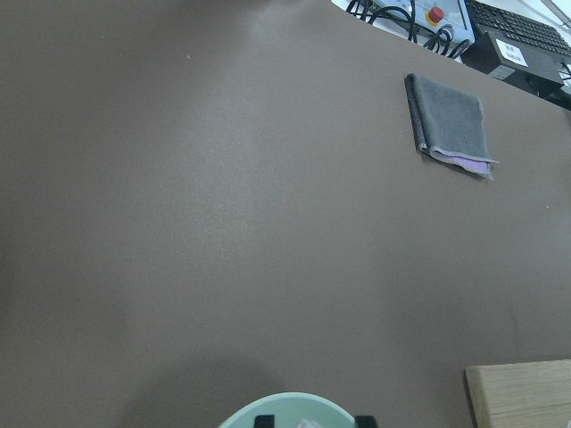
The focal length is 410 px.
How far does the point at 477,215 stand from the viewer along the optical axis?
19.49 inches

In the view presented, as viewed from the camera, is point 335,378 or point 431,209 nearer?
point 335,378

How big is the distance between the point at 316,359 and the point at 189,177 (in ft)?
0.571

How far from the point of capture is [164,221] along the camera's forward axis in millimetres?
308

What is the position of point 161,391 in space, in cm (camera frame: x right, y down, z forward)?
(-7.8, 11.1, 26.3)

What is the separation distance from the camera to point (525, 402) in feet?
1.271

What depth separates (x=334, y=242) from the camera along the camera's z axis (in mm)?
376

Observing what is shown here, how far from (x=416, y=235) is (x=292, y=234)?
149 mm

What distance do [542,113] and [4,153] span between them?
0.758 meters

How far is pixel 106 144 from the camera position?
31.0cm

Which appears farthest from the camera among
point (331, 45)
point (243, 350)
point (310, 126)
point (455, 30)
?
point (455, 30)

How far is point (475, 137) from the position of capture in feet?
1.777

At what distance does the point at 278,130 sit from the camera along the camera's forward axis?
1.302 ft

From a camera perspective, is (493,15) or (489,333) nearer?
(489,333)

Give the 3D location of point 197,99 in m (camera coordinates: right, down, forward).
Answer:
(-0.078, -0.103, 0.366)

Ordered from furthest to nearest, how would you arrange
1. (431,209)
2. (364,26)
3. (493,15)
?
1. (493,15)
2. (364,26)
3. (431,209)

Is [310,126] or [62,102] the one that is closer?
[62,102]

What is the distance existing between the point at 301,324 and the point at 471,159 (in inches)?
12.97

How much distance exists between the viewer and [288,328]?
32.1 centimetres

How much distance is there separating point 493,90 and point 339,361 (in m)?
0.522

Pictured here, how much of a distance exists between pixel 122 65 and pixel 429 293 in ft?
1.139

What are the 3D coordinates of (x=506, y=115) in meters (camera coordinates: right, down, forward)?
(0.334, -0.154, 0.629)

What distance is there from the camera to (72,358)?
0.812 ft
